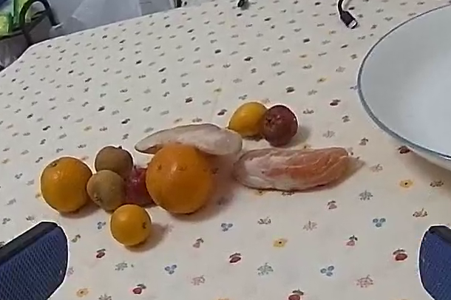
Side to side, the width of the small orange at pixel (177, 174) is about 4.2 cm.
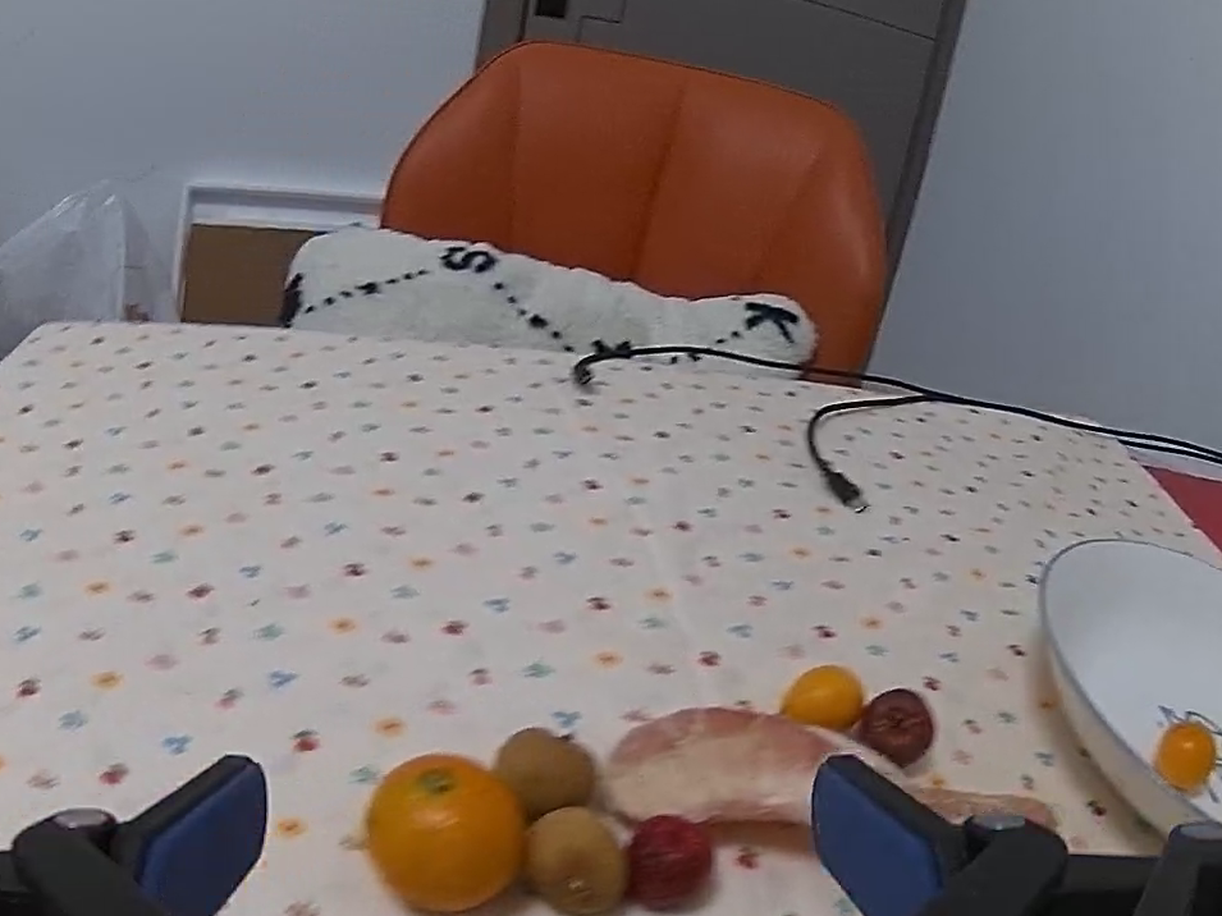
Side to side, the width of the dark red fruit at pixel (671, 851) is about 2.2 cm.
